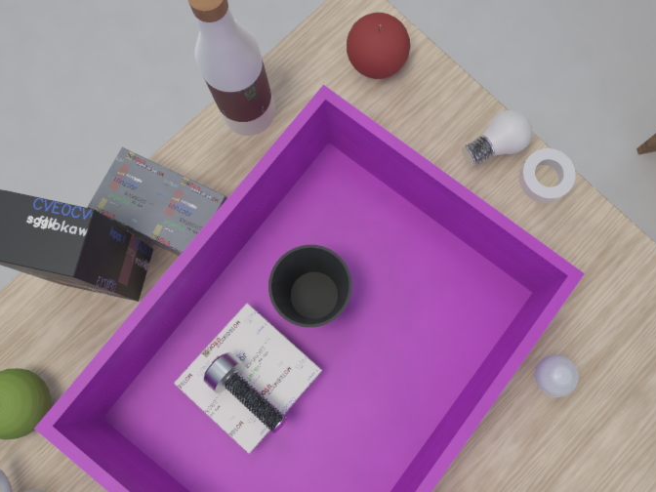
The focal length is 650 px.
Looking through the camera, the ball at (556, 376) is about 64.0 centimetres away.
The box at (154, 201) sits 65.9 centimetres from the camera.
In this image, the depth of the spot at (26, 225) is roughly 55.4 centimetres.
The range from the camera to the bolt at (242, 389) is 62.6 centimetres.
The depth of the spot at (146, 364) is 69.4 centimetres.
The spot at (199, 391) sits 65.8 centimetres from the camera.
